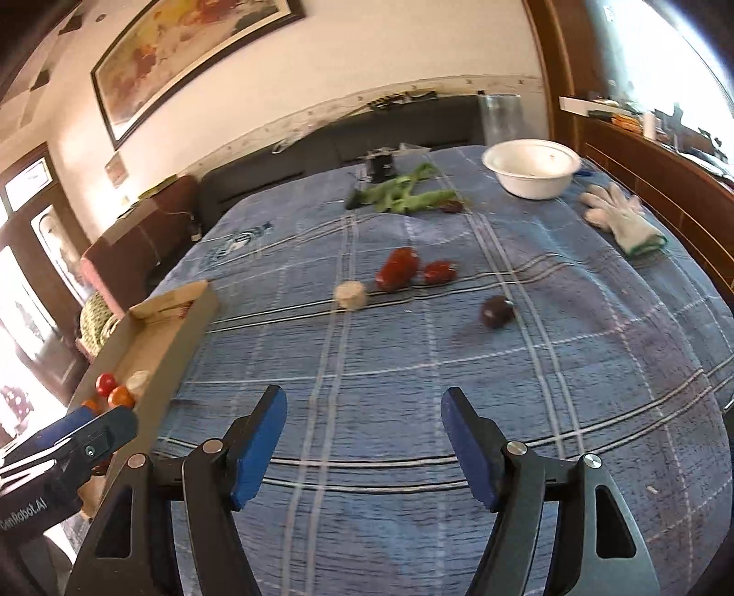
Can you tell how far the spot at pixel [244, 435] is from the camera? Around 7.9 cm.
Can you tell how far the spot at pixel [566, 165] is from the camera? Around 27.9 cm.
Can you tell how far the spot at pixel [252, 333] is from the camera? Around 26.6 cm.
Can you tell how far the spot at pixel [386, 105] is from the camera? Around 109.3 cm.
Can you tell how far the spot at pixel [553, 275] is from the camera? Around 20.1 cm.
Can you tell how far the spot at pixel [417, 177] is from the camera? Around 44.1 cm.
